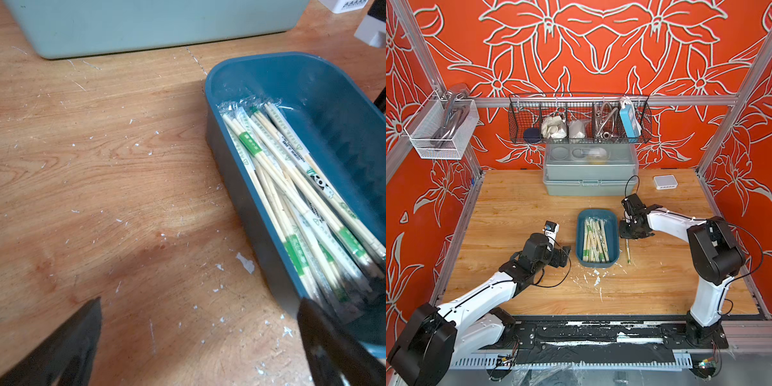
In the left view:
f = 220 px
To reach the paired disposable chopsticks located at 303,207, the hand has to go right.
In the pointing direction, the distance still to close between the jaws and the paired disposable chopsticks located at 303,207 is 116 millimeters.
